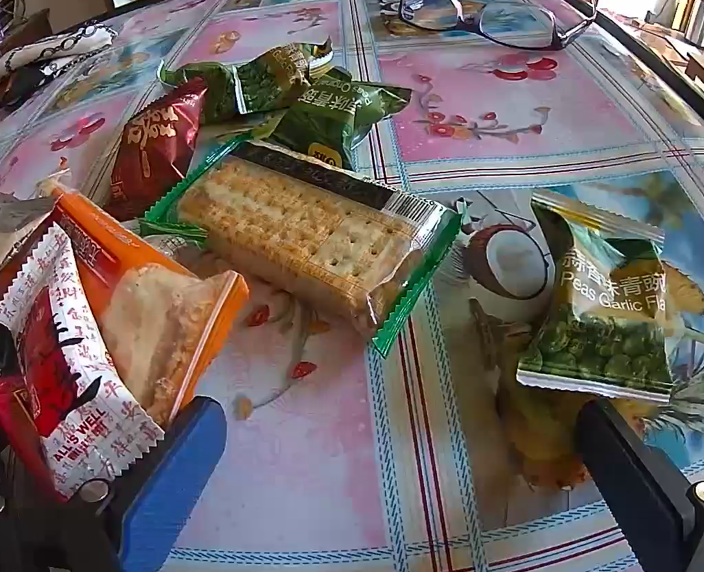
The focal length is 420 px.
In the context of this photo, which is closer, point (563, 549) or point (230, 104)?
point (563, 549)

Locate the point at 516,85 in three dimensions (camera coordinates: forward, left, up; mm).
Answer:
(211, -93, 117)

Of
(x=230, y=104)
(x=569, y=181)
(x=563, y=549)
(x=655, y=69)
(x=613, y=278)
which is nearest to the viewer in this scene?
(x=563, y=549)

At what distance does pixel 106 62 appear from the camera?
0.323m

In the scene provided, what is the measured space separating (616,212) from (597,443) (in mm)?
106

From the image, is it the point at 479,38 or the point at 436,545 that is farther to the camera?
the point at 479,38

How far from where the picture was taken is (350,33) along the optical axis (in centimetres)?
27.6

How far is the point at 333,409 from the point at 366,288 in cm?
3.6

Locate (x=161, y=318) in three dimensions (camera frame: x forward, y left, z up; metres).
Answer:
(0.099, 0.048, -0.008)

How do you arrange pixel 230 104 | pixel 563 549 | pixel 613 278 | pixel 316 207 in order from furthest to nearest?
pixel 230 104 > pixel 316 207 > pixel 613 278 > pixel 563 549

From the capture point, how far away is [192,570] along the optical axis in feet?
0.302

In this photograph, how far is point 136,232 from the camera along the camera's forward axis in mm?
166

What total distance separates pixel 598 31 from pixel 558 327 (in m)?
0.296

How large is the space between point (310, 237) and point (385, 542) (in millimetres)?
92

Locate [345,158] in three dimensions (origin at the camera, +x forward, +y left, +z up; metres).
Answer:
(0.162, 0.003, 0.050)

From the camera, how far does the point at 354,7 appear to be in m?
0.319

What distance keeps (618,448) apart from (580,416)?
0.023m

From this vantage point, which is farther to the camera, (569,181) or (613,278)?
(569,181)

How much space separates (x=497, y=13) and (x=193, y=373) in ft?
1.067

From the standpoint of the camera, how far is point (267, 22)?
1.029 feet

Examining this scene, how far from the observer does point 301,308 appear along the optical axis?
13.9 centimetres

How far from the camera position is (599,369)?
0.101 m

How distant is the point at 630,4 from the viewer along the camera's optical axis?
134.0 centimetres
